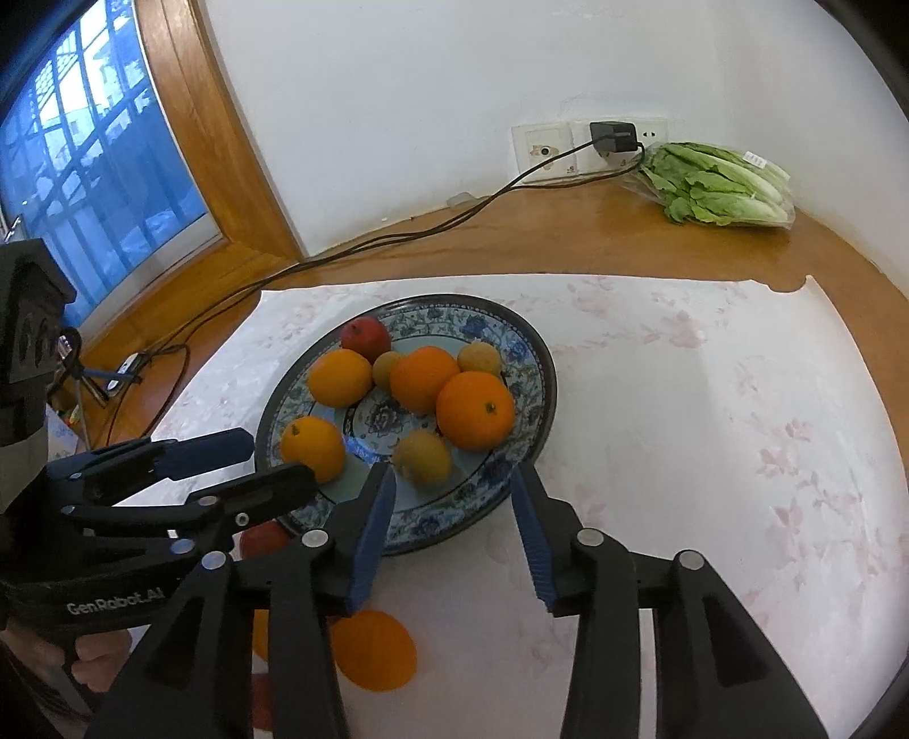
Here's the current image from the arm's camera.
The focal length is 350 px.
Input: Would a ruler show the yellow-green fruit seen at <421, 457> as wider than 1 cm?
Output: yes
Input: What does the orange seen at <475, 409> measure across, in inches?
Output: 1.3 in
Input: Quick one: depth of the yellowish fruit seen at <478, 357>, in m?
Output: 0.177 m
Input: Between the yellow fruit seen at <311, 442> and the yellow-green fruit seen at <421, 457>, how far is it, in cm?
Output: 5.8 cm
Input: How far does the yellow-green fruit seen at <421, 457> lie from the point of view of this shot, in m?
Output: 0.146 m
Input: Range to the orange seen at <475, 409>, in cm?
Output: 14.6 cm
